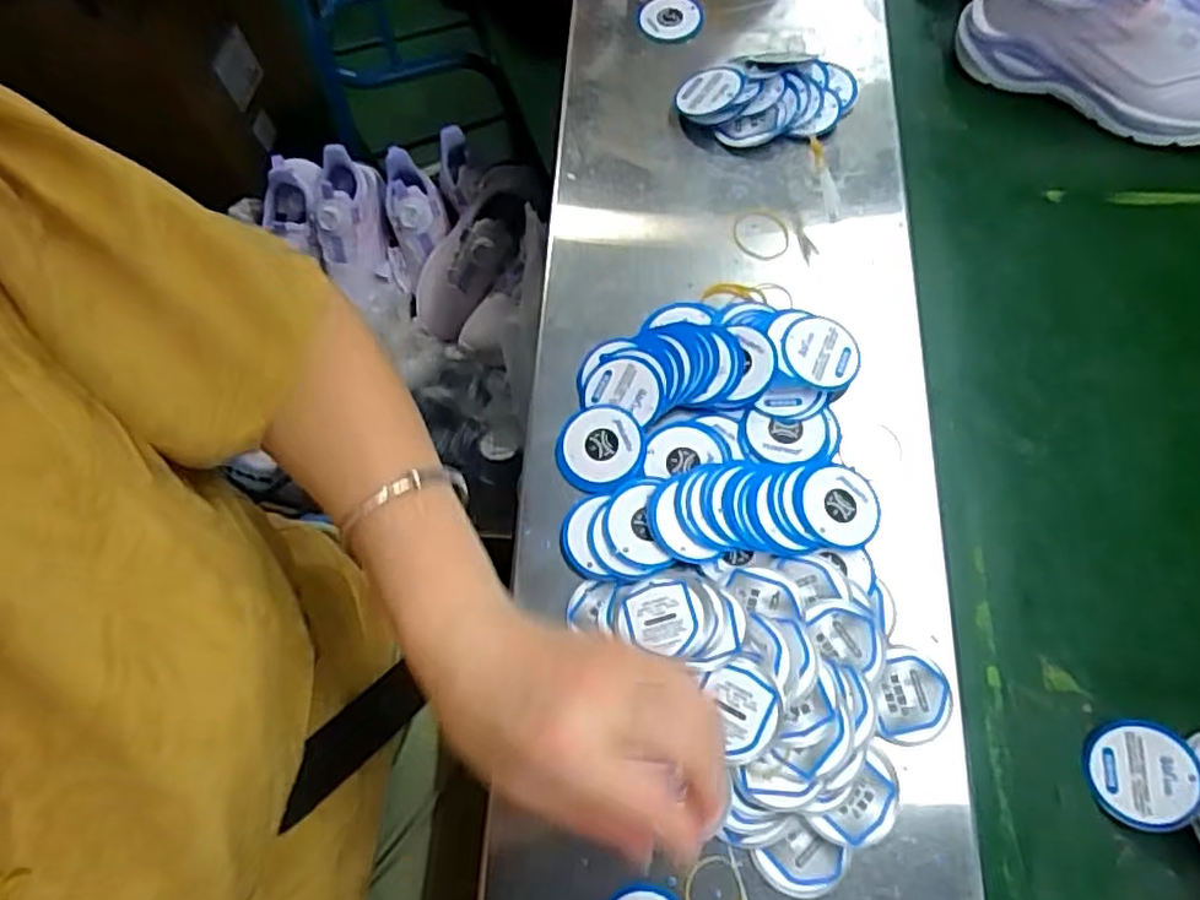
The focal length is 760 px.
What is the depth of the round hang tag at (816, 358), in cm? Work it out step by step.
Endpoints: (782, 353), (860, 353)
Actual size ~ 4.7 cm
Size in the image = 860 - 782 = 78 px
Depth = focal length * actual size / size in the image = 760 * 4.7 / 78 = 45.8 cm
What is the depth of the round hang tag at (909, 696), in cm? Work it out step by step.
Endpoints: (906, 648), (907, 745)
Actual size ~ 5.0 cm
Size in the image = sqrt((907 - 906)**2 + (745 - 648)**2) = 97 px
Depth = focal length * actual size / size in the image = 760 * 5.0 / 97 = 39.2 cm
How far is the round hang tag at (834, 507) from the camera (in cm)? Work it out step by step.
Endpoints: (803, 483), (875, 533)
Actual size ~ 4.9 cm
Size in the image = sqrt((875 - 803)**2 + (533 - 483)**2) = 88 px
Depth = focal length * actual size / size in the image = 760 * 4.9 / 88 = 42.3 cm
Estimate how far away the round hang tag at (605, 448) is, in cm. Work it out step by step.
Endpoints: (555, 449), (645, 450)
Actual size ~ 5.3 cm
Size in the image = sqrt((645 - 555)**2 + (450 - 449)**2) = 90 px
Depth = focal length * actual size / size in the image = 760 * 5.3 / 90 = 44.8 cm
